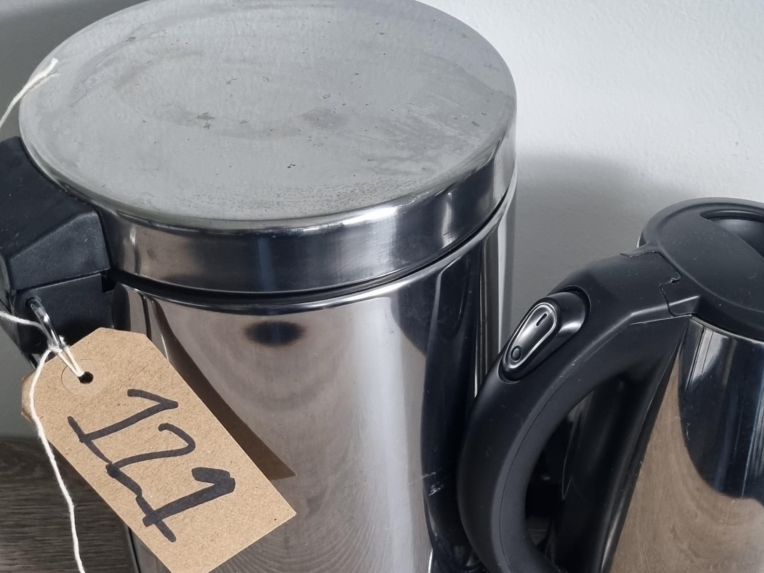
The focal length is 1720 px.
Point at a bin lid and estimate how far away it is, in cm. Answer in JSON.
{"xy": [277, 136], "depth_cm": 58.1}
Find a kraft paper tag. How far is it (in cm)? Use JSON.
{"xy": [156, 454], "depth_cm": 58.6}
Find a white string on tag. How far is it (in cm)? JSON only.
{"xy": [17, 319], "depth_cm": 56.2}
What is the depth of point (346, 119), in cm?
59.2
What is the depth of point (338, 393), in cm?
59.0
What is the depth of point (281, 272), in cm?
55.1
